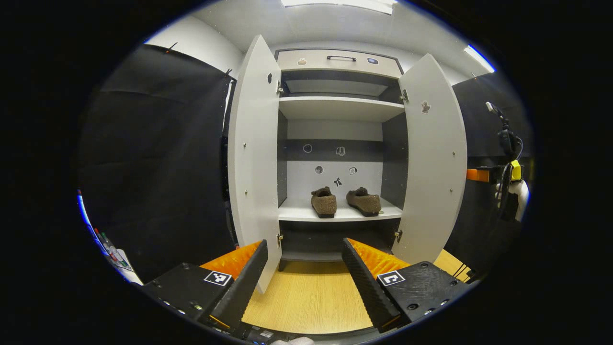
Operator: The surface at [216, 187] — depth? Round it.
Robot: 41 in
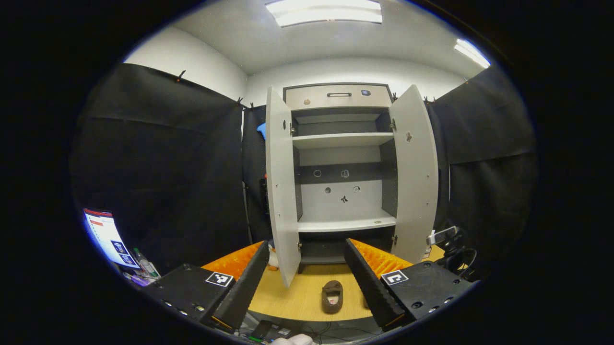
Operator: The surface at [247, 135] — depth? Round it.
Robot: 55 in
